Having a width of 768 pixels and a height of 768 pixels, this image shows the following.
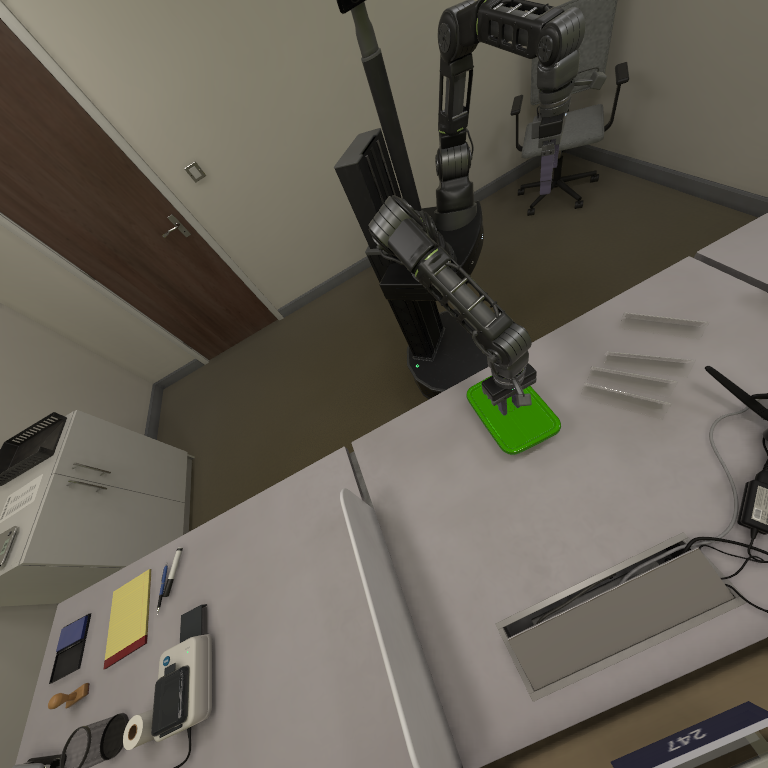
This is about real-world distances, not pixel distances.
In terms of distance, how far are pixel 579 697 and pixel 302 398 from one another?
198.6 centimetres

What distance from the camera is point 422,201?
2.539 m

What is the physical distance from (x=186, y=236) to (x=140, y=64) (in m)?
0.846

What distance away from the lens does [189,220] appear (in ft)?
6.753

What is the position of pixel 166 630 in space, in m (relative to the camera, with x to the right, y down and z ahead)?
(-0.645, 0.731, 0.894)

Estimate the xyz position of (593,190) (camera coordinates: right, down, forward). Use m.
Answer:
(1.581, -1.461, 2.277)

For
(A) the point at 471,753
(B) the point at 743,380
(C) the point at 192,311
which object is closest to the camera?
(A) the point at 471,753

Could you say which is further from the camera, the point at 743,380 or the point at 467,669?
the point at 743,380

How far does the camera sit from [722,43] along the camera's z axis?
1.508 meters

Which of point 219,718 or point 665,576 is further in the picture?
point 219,718

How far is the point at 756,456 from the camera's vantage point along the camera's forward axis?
63.7 cm

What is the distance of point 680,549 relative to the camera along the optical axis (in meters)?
0.605

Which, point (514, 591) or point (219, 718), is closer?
point (514, 591)

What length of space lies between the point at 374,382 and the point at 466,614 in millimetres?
1511

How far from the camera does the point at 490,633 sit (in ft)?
2.103

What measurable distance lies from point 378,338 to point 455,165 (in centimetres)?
133.5

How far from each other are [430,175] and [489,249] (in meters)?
0.770

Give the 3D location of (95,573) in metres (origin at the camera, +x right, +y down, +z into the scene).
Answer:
(-1.387, 0.911, 1.450)

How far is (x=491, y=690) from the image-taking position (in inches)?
23.52

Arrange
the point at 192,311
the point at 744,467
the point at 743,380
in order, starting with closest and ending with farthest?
the point at 744,467, the point at 743,380, the point at 192,311

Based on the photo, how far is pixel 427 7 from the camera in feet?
5.735

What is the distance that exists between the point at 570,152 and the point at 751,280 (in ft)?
8.246

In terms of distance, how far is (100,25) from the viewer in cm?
141.6
